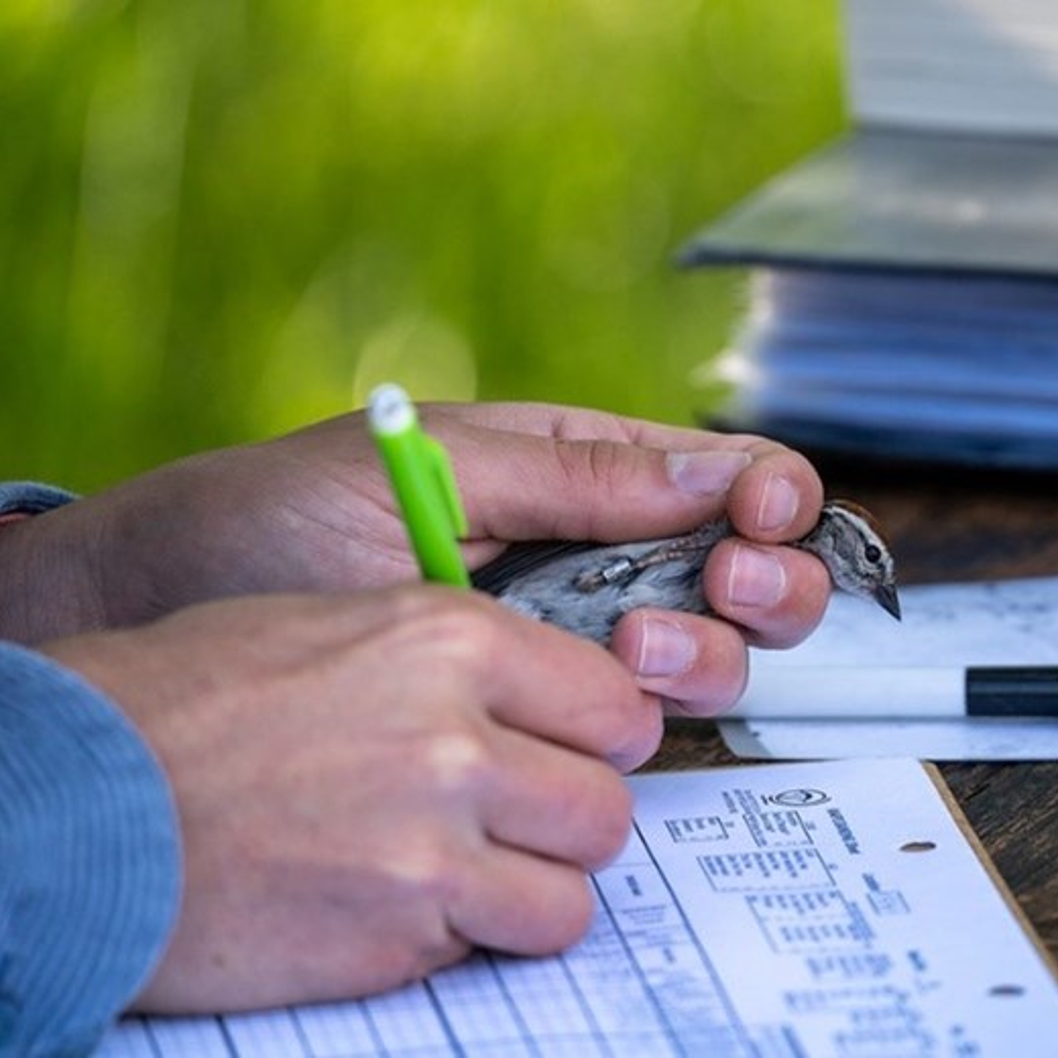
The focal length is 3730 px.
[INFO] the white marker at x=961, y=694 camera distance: 76 cm
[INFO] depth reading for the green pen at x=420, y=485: 62 cm
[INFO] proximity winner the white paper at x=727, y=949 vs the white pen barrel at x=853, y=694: The white paper
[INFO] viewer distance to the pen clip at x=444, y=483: 63 cm
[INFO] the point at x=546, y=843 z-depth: 63 cm
